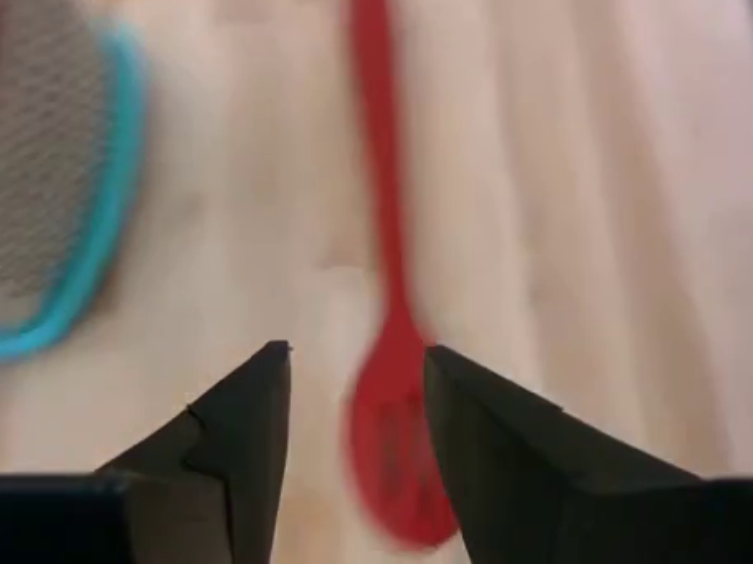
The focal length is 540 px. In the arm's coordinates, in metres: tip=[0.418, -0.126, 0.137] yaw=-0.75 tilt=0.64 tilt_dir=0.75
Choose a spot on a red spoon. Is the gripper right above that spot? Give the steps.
Red spoon: pixel (393, 462)
Going straight down, the gripper lands at: (318, 400)
Error right in the image ≈ 0.030 m
Error up in the image ≈ -0.025 m
Image right, in the arm's axes = (cos(yaw), sin(yaw)) = (cos(-0.75), sin(-0.75)) = (0.732, -0.682)
Image up, in the arm's axes = (-sin(yaw), cos(yaw)) = (0.682, 0.732)
Move = error right * image right + error up * image up = 0.030 * (0.732, -0.682) + (-0.025) * (0.682, 0.732) = (0.005, -0.039) m
Goal = tip + move = (0.418, -0.126) + (0.005, -0.039) = (0.423, -0.165) m
Length of the move = sqrt(0.005^2 + (-0.039)^2) = 0.039 m
Lined up (within 0.02 m)? 0.039 >= 0.02, so no
